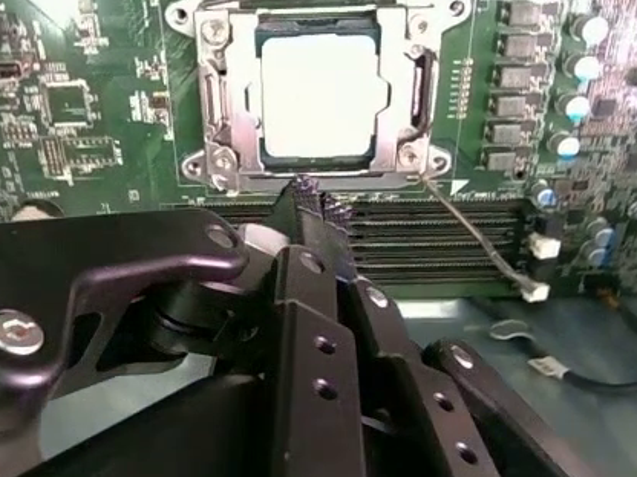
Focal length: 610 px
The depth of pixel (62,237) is 3 in.
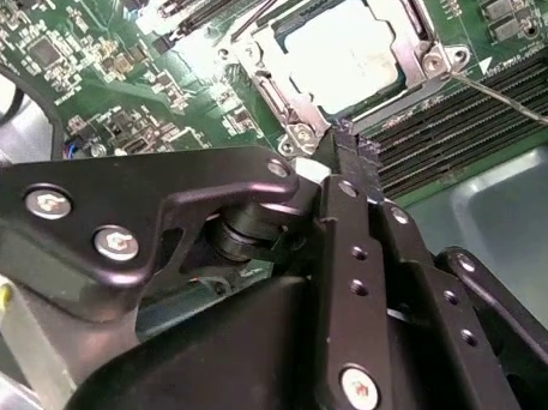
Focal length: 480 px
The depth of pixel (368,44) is 8 in.
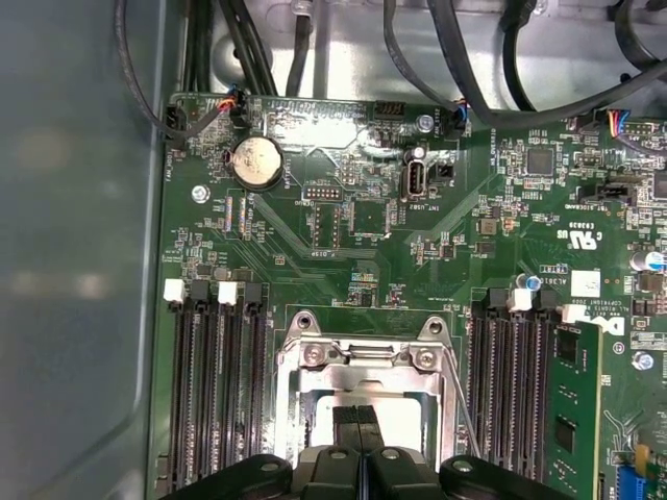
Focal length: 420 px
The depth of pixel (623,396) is 7 in.
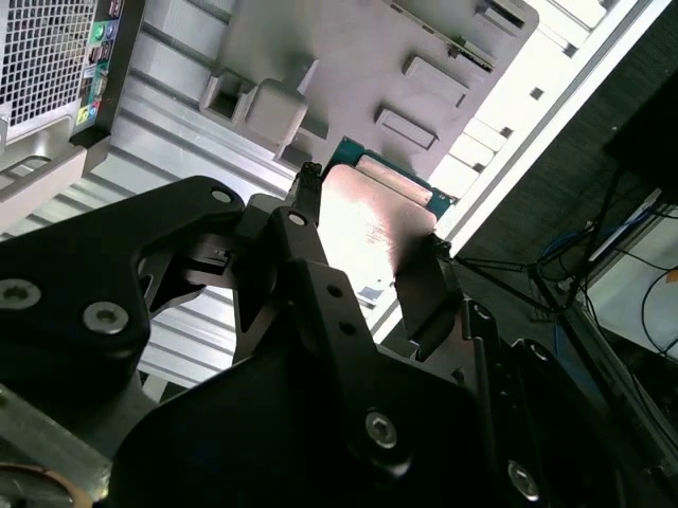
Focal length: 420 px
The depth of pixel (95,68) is 13 in.
